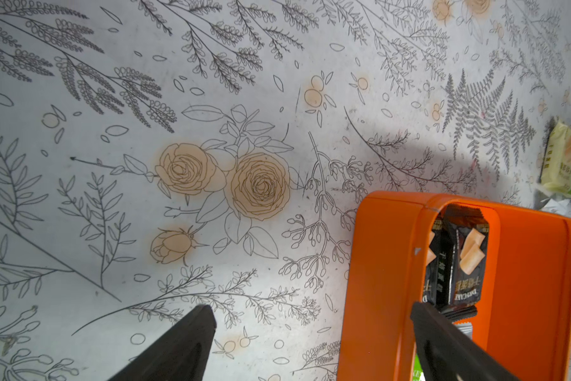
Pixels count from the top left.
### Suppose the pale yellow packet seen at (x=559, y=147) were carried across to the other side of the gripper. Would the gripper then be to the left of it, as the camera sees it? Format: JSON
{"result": "no"}

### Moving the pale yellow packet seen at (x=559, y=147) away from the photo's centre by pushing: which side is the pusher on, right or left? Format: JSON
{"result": "left"}

